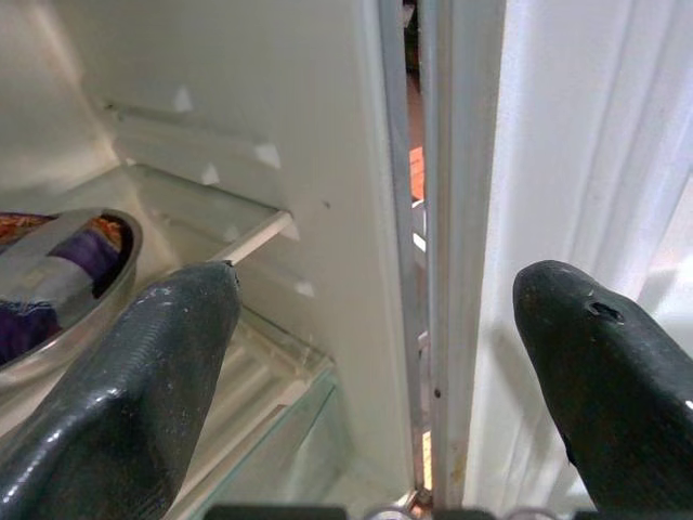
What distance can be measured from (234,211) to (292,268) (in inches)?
2.79

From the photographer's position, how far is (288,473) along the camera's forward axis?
486mm

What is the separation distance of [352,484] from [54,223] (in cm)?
47.4

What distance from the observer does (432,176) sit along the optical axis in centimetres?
24.7

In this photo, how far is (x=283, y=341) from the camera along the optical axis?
467 millimetres

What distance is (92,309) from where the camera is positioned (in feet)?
0.815

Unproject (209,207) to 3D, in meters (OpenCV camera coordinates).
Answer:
(-0.129, -0.048, 0.407)

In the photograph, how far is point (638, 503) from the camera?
63 mm

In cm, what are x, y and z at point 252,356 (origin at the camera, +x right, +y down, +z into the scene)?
(-9.9, 10.1, 45.3)

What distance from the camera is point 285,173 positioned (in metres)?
0.309

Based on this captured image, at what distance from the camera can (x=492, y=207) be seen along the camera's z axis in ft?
0.763

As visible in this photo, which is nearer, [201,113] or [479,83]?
[479,83]

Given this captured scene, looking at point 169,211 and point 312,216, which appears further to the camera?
point 169,211

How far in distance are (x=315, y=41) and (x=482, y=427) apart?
32.9 centimetres

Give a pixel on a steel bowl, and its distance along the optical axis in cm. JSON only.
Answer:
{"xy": [125, 274], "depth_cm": 27.6}

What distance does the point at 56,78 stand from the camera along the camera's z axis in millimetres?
420

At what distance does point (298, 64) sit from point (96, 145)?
0.327 m
